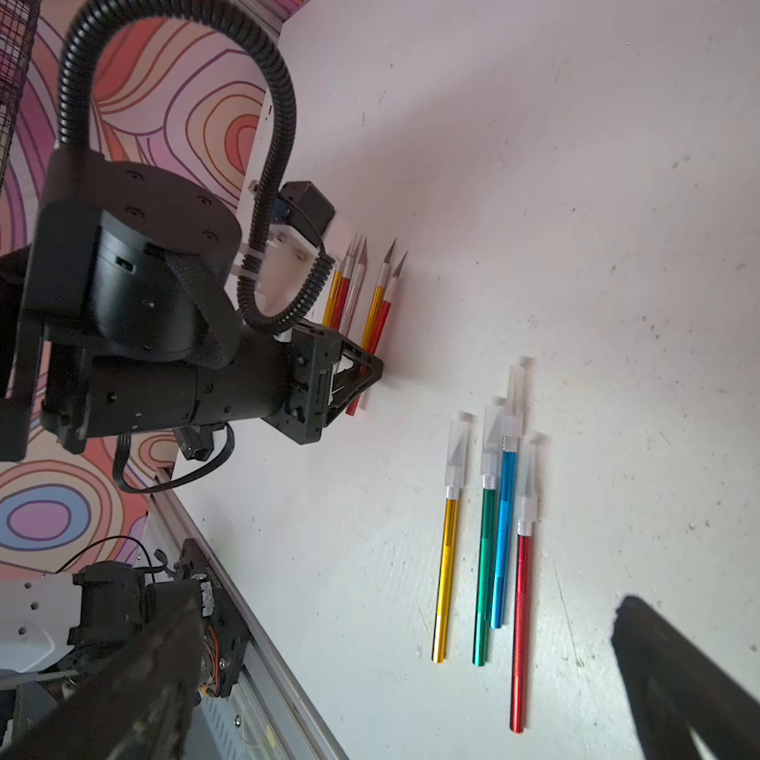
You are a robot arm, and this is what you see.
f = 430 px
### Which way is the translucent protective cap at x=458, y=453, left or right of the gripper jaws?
Right

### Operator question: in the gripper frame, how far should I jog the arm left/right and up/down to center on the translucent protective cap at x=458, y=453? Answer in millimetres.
30 mm to the right, then 82 mm down

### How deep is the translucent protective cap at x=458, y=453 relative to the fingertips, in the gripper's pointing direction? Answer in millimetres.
173 mm

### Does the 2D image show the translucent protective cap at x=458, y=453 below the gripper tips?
No

